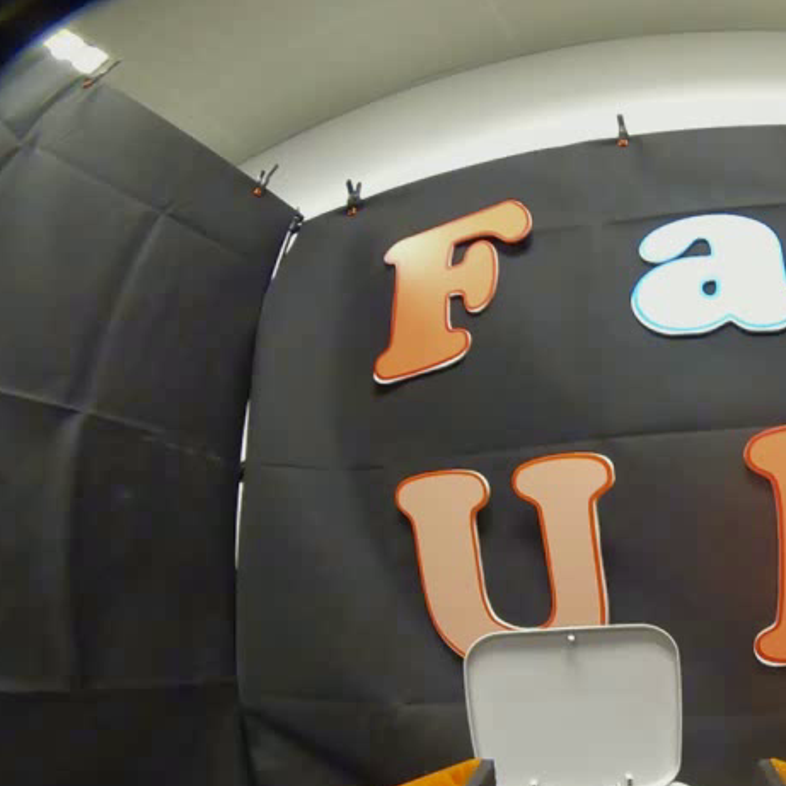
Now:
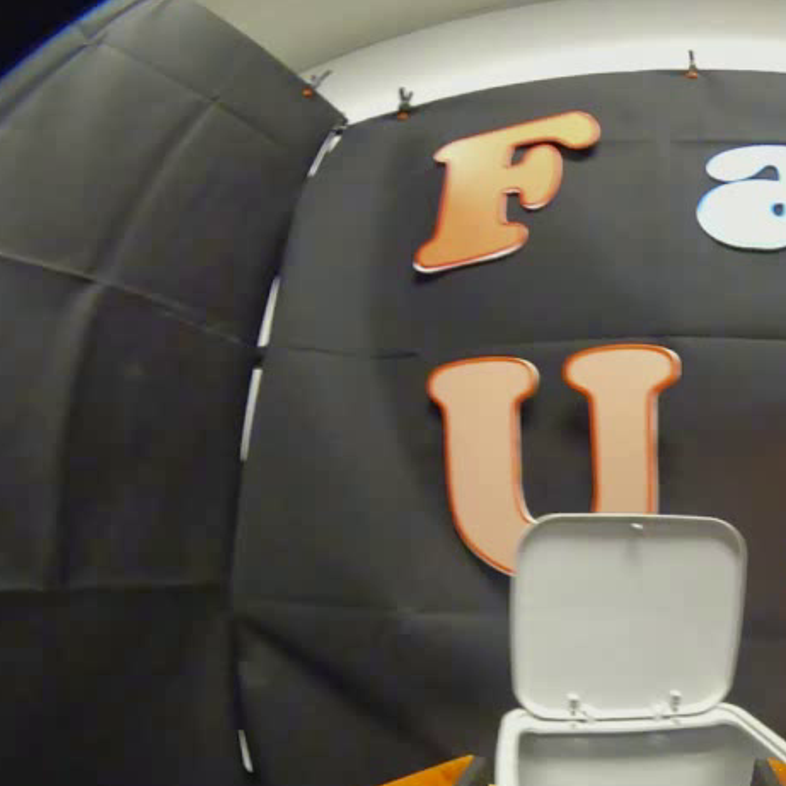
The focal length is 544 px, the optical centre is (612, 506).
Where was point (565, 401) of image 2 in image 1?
[516, 510]
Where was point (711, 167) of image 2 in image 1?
[643, 249]
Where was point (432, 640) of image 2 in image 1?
[423, 728]
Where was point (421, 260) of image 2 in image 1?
[379, 371]
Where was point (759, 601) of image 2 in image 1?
[716, 684]
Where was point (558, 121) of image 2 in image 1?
[493, 213]
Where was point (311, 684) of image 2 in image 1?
[318, 769]
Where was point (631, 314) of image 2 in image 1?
[573, 417]
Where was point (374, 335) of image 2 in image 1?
[342, 447]
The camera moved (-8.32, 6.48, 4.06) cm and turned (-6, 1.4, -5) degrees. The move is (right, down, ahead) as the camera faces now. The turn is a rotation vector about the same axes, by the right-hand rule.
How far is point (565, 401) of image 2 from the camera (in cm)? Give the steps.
Same point in image 1: (516, 510)
Lens distortion: too large to triangulate
Depth by eye ≈ 70.4 cm
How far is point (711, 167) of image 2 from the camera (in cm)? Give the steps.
Same point in image 1: (643, 249)
Lens distortion: too large to triangulate
Depth by eye ≈ 69.8 cm
